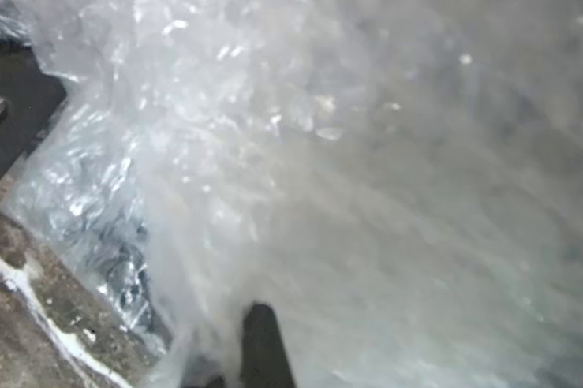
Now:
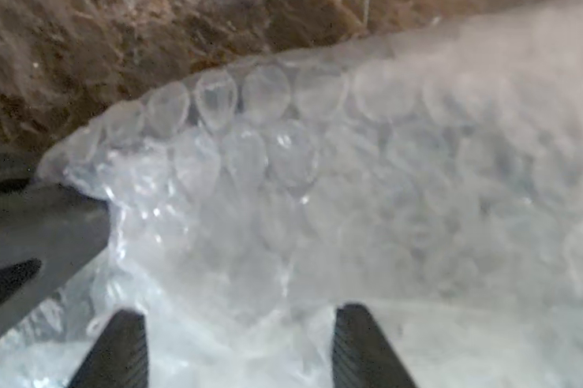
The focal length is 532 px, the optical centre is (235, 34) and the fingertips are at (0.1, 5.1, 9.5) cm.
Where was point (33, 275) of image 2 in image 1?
[3, 118]
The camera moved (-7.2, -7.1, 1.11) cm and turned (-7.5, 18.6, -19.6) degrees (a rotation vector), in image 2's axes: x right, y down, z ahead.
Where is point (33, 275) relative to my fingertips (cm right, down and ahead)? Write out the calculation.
Match in image 1: (3, 118)
Lens distortion: small
Without the rotation = (3, 118) rotated by (7.5, -18.6, 19.6) degrees = (-249, -76)
Disparity in y = -76 − 275 = -351 px
Pixels from centre = -76 − 34 = -110 px
Depth = (focal length × move down − pixels from centre × move ahead) / disparity = (532 × (-7.1) − (-110) × 1.11) / (-351) = (-3777.2 − (-122.1)) / (-351) = -3655.1 / (-351) = 10.4 cm
Right of the camera ≈ -4.0 cm
Down from the camera ≈ 4.4 cm
Offset = (right, down, depth) − fingertips = (-4.0, 4.4, 10.4) − (0.1, 5.1, 9.5) = (-4.1, -0.7, 0.9) cm
Between the fingers? maybe
